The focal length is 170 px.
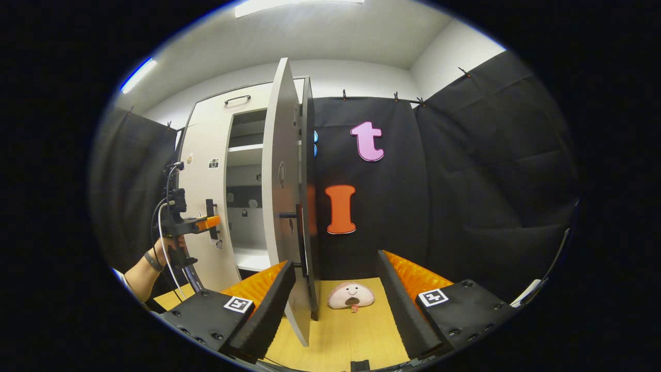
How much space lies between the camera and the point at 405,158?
884 mm

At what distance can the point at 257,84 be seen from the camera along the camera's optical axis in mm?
445

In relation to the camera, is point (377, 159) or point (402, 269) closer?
point (402, 269)

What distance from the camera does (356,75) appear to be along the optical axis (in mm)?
1161

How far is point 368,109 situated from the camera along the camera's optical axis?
0.915 metres

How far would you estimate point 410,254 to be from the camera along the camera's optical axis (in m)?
0.835

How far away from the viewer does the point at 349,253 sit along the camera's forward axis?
0.878 meters

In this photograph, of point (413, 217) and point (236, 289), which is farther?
point (413, 217)

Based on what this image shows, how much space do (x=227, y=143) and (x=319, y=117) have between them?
622 mm

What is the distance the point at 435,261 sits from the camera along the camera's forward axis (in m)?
0.746

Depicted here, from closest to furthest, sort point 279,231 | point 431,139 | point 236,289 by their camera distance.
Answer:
point 236,289 < point 279,231 < point 431,139

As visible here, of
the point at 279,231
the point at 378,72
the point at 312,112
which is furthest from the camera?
the point at 378,72

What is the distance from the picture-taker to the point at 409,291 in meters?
0.077

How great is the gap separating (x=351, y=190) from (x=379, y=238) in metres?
0.351

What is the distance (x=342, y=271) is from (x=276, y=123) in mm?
939

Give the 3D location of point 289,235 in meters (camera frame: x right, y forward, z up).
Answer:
(-0.077, 0.286, -0.095)

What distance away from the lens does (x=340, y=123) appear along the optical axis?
90.4 centimetres

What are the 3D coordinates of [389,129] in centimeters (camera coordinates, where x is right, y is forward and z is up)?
(35.9, 91.5, 42.5)

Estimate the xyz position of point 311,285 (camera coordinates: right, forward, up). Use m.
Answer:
(-0.064, 0.448, -0.348)

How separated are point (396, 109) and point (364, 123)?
0.279 m

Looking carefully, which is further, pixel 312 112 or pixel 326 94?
pixel 326 94

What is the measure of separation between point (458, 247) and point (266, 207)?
0.914 m

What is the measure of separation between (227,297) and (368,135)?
0.987 m
